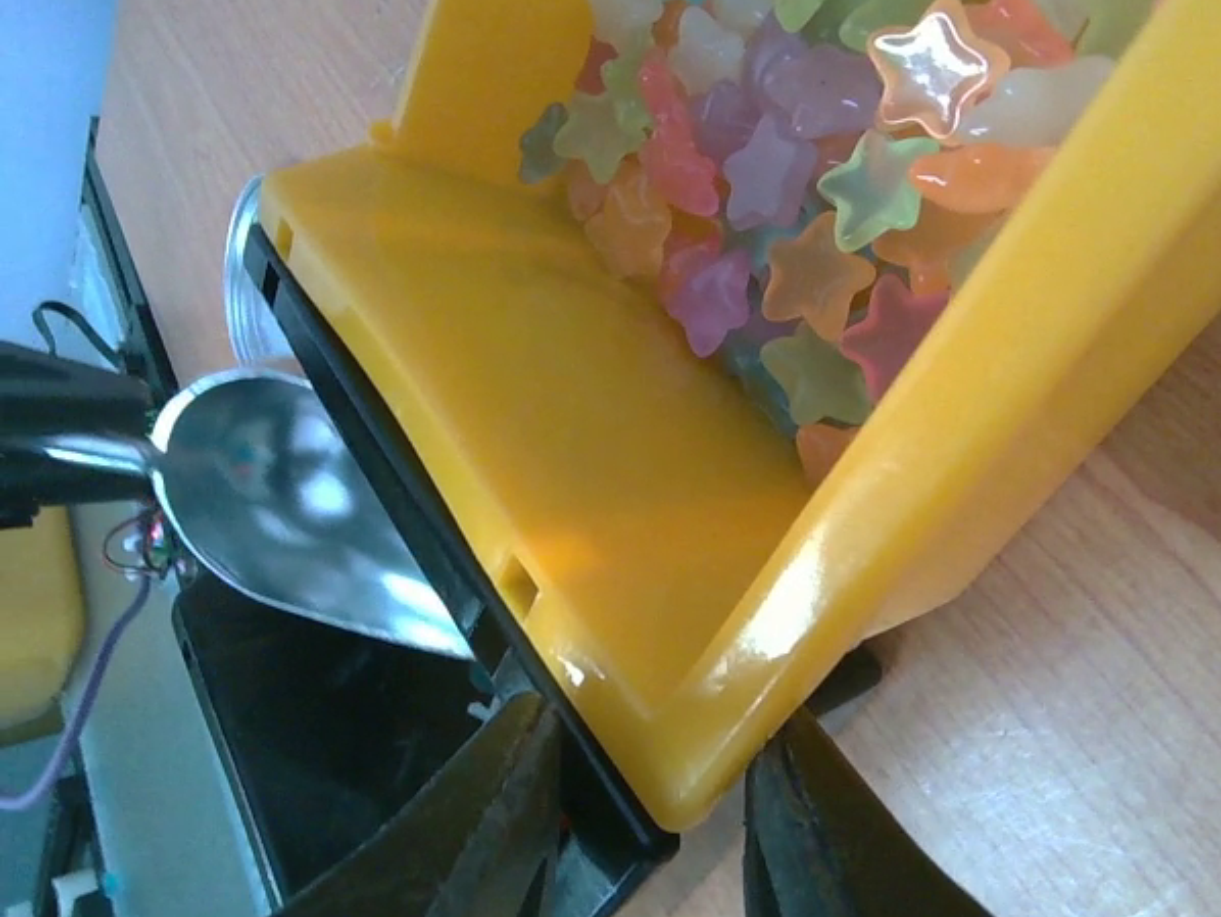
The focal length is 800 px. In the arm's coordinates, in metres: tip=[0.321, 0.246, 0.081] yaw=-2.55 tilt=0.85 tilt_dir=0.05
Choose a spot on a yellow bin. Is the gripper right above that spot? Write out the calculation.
Yellow bin: at (593, 499)
Going straight down, the gripper lands at: (663, 739)
Error right in the picture ≈ -0.020 m
Error up in the picture ≈ 0.027 m
Picture right, in the arm's axes = (cos(yaw), sin(yaw)) = (cos(-2.55), sin(-2.55)) = (-0.830, -0.558)
Picture up, in the arm's axes = (-sin(yaw), cos(yaw)) = (0.558, -0.830)
Move = error right × picture right + error up × picture up = -0.020 × (-0.830, -0.558) + 0.027 × (0.558, -0.830) = (0.032, -0.011) m
Target = tip + move = (0.321, 0.246) + (0.032, -0.011) = (0.353, 0.235) m
Distance to move = √(0.032² + (-0.011)²) = 0.034 m
Lined up (within 0.02 m)? 0.034 ≥ 0.02, so no
